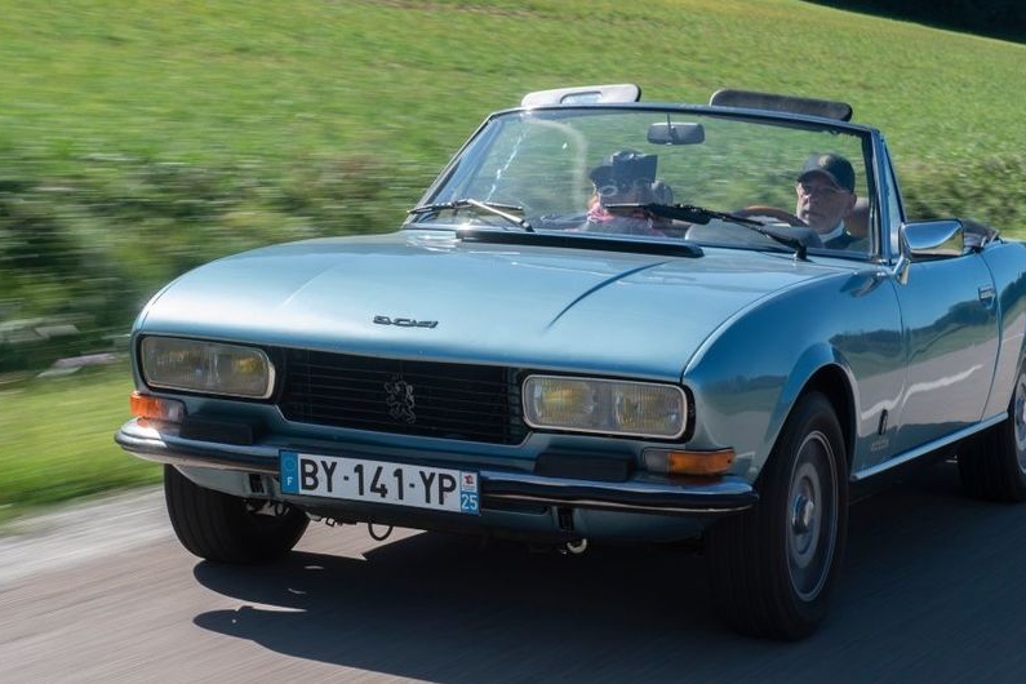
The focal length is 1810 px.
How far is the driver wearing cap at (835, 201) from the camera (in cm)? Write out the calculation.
Opposite edges: (830, 153), (830, 248)
True size ≈ 31.1 cm
Apparent size = 248 - 153 = 95 px
Distance = focal length × true size / apparent size = 1810 × 31.1 / 95 = 592.5 cm
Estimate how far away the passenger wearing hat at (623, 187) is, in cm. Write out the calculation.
Opposite edges: (589, 201), (668, 201)
True size ≈ 25.3 cm
Apparent size = 668 - 589 = 79 px
Distance = focal length × true size / apparent size = 1810 × 25.3 / 79 = 579.7 cm
